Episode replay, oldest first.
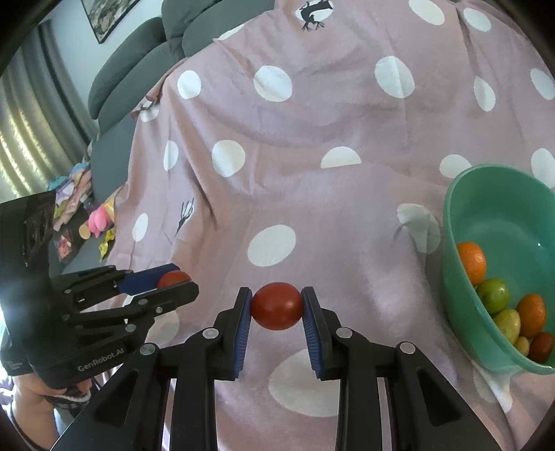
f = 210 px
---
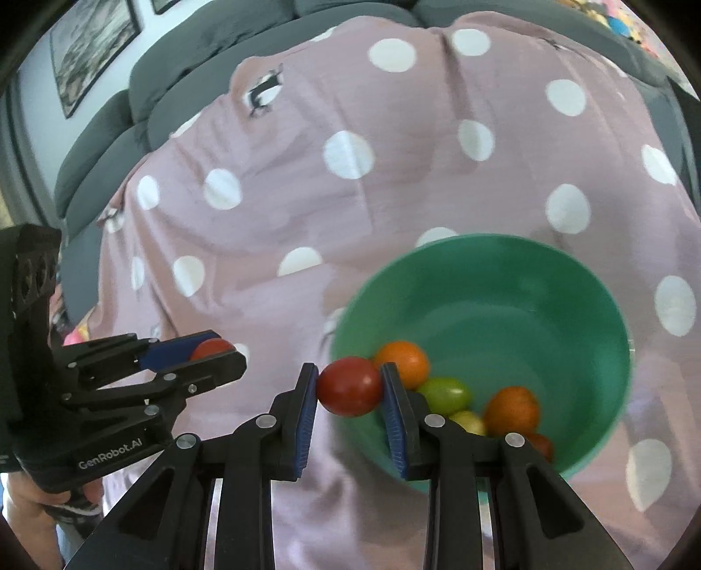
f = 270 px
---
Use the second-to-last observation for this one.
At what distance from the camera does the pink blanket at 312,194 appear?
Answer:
approx. 30.9cm
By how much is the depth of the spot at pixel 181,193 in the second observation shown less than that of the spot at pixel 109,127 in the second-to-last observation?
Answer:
21.1cm
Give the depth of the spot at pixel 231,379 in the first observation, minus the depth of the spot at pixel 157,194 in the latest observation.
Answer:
-31.3cm
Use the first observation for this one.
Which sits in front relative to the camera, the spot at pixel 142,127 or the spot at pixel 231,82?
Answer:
the spot at pixel 231,82
